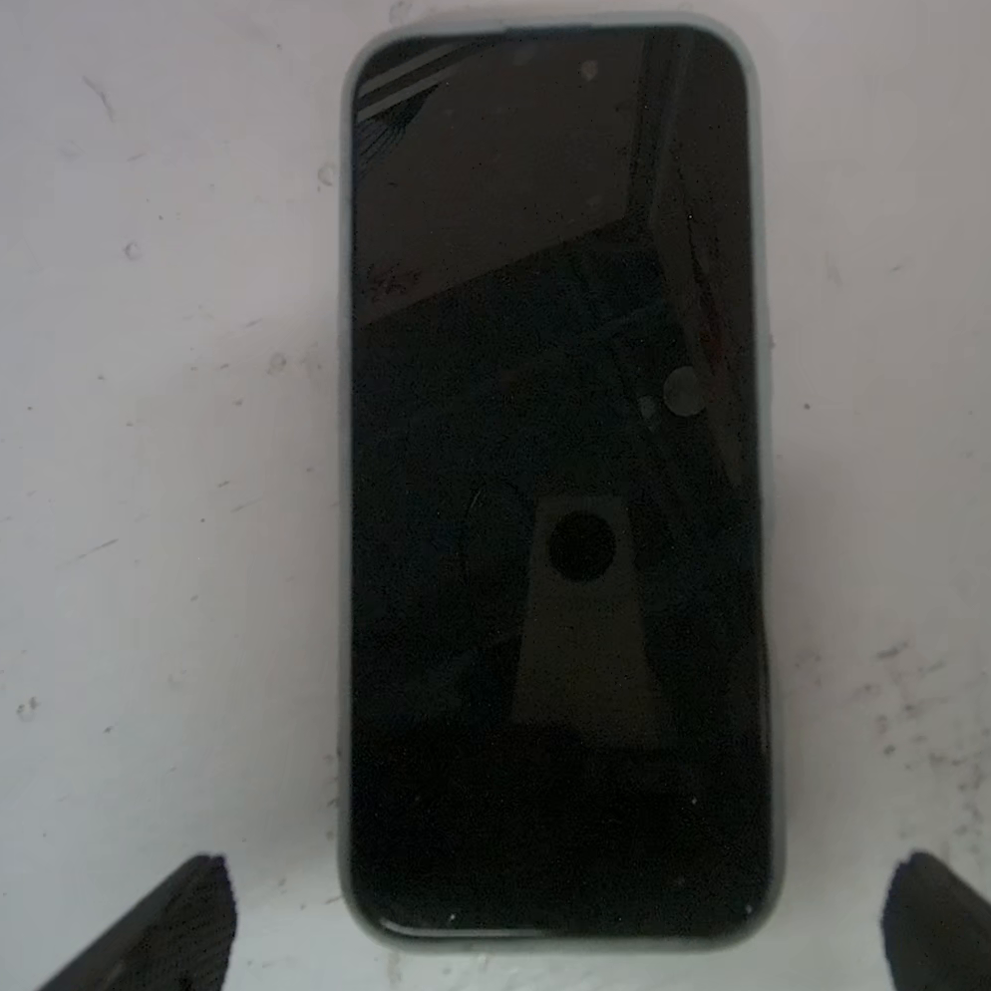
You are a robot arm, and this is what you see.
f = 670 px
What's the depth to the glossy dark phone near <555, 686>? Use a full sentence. The glossy dark phone near <555, 686> has a depth from the camera of 11.3 centimeters.
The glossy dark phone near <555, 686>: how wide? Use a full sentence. Measured across, the glossy dark phone near <555, 686> comes to 7.0 centimeters.
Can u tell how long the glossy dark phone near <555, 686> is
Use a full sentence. The longest visible dimension of the glossy dark phone near <555, 686> is 14.7 centimeters.
